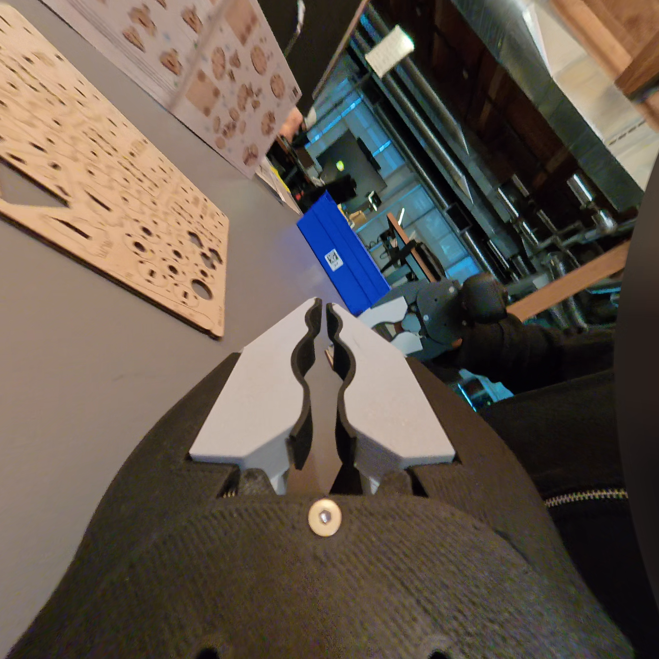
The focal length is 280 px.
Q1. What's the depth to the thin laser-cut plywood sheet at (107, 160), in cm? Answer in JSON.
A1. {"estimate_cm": 18}

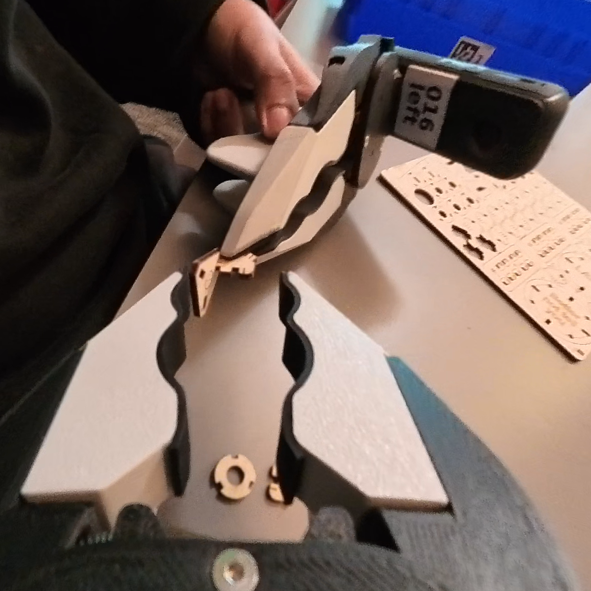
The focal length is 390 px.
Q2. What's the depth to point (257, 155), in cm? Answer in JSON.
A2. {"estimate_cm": 18}

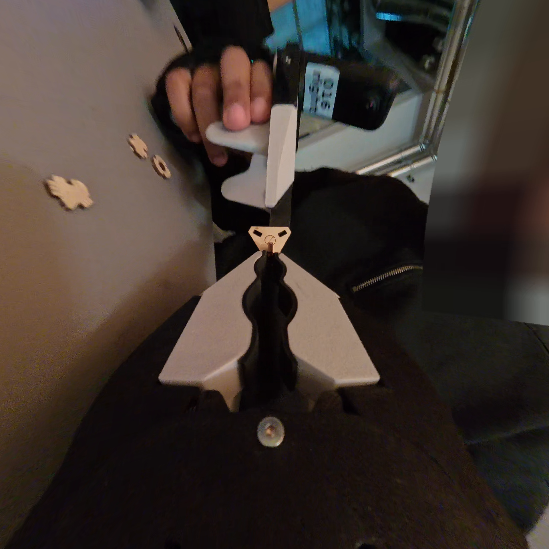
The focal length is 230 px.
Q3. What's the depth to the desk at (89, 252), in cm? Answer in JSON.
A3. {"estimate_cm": 10}

